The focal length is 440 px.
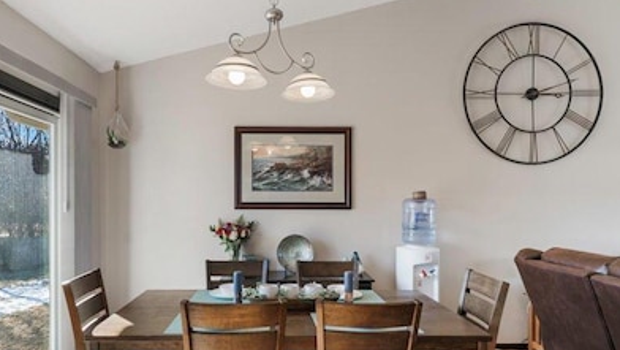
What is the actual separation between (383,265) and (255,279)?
1.31m

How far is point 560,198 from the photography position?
13.1 feet

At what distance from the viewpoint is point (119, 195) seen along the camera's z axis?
12.3ft

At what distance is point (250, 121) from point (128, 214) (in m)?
1.34

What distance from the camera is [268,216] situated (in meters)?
3.81

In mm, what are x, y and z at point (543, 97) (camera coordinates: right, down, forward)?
(2041, -673, 4006)

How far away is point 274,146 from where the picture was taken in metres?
3.82

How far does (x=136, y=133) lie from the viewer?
377 cm

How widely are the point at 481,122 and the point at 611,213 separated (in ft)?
4.57

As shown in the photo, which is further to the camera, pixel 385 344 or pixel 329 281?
pixel 329 281

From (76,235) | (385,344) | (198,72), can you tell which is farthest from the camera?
(198,72)

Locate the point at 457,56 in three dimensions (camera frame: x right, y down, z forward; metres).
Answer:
(1.29, -1.04, 4.00)

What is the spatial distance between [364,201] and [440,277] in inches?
37.2

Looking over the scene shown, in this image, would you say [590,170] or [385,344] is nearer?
[385,344]

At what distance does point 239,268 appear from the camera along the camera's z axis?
2.96 m

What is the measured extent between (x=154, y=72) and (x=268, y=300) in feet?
7.95

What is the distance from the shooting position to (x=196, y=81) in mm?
3811

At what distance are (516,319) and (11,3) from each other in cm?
442

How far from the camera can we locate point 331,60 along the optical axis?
12.8ft

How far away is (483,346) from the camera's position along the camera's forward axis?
6.46 ft

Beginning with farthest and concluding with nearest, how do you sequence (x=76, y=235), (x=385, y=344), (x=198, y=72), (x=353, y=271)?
(x=198, y=72)
(x=76, y=235)
(x=353, y=271)
(x=385, y=344)

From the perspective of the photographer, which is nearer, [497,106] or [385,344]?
[385,344]

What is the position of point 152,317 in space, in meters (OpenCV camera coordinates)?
(-0.80, 0.72, 2.15)
